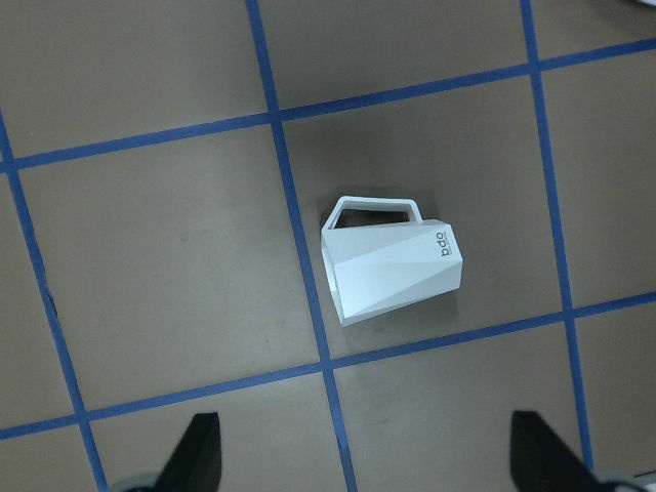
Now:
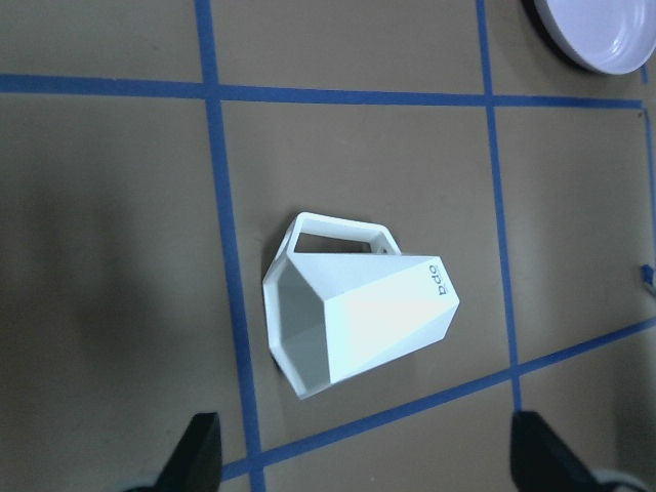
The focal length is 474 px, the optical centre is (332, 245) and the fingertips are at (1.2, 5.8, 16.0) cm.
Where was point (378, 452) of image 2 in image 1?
[424, 368]
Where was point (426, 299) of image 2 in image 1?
[429, 260]
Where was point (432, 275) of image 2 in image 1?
[437, 240]
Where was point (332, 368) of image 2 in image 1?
[344, 310]
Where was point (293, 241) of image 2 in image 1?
[333, 218]
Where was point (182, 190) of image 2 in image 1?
[262, 188]
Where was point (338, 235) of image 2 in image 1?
[377, 208]
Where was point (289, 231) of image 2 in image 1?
[333, 210]
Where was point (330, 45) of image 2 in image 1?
[367, 57]
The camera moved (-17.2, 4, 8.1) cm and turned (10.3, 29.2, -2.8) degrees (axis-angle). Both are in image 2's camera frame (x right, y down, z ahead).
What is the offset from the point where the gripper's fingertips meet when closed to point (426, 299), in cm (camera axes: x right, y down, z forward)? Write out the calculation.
Match in image 1: (429, 260)
Lens distortion: small
Corrected for the turn = (429, 260) rotated by (-10.3, -29.2, 2.8) degrees = (177, 349)
Disparity in x = 177 − 426 = -249 px
Pixels from centre = 177 − 332 = -155 px
Depth = (focal length × move right − pixels from centre × move ahead) ÷ disparity = (474 × (-17.2) − (-155) × 8.1) ÷ (-249) = (-8152.8 − (-1255.5)) ÷ (-249) = -6897.3 ÷ (-249) = 27.7 cm
Right of the camera = (x − centre x) × depth ÷ focal length = (426 − 332) × 27.7 ÷ 474 = 5.5 cm
Down from the camera = (y − centre y) × depth ÷ focal length = (299 − 245) × 27.7 ÷ 474 = 3.2 cm
From the fingertips = (right, down, depth) − fingertips = (5.5, 3.2, 27.7) − (1.2, 5.8, 16.0) = (4.3, -2.6, 11.7) cm
If I closed now, would that point be between the fingertips? no
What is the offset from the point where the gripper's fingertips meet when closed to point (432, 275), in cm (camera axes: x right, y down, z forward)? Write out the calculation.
Match in image 1: (437, 240)
Lens distortion: small
Corrected for the turn = (437, 240) rotated by (-10.3, -29.2, 2.8) degrees = (187, 328)
Disparity in x = 187 − 432 = -245 px
Pixels from centre = 187 − 332 = -145 px
Depth = (focal length × move right − pixels from centre × move ahead) ÷ disparity = (474 × (-17.2) − (-145) × 8.1) ÷ (-245) = (-8152.8 − (-1174.5)) ÷ (-245) = -6978.3 ÷ (-245) = 28.5 cm
Right of the camera = (x − centre x) × depth ÷ focal length = (432 − 332) × 28.5 ÷ 474 = 6.0 cm
Down from the camera = (y − centre y) × depth ÷ focal length = (275 − 245) × 28.5 ÷ 474 = 1.8 cm
From the fingertips = (right, down, depth) − fingertips = (6.0, 1.8, 28.5) − (1.2, 5.8, 16.0) = (4.8, -4.0, 12.5) cm
If I closed now, would that point be between the fingertips? no
